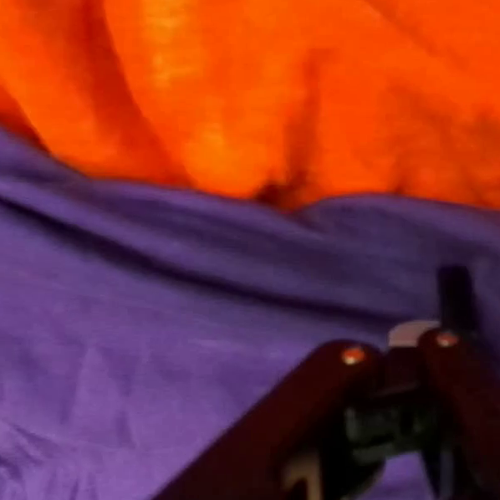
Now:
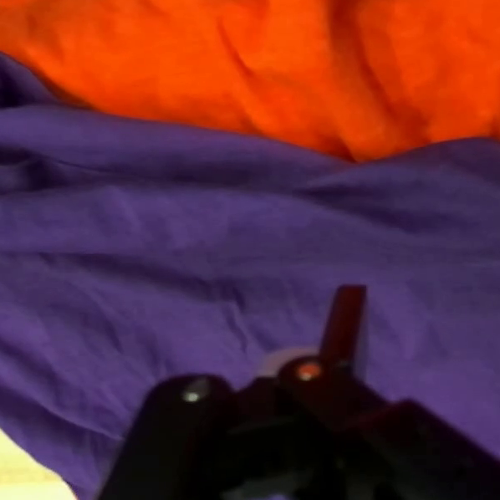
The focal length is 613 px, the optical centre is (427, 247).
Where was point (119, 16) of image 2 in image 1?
out of view
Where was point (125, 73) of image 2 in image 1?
out of view
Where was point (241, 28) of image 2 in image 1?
out of view
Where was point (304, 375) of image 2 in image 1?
on the gripper
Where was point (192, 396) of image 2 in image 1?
on the gripper
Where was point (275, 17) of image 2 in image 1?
out of view
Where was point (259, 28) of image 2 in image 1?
out of view
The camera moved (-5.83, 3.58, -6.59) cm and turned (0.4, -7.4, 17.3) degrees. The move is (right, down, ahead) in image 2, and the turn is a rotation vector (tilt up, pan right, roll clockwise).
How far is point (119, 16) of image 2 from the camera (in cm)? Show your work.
Match in image 1: out of view, so can't triangulate
Depth ≈ 22.2 cm
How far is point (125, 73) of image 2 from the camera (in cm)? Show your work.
Match in image 1: out of view, so can't triangulate
Depth ≈ 23.1 cm
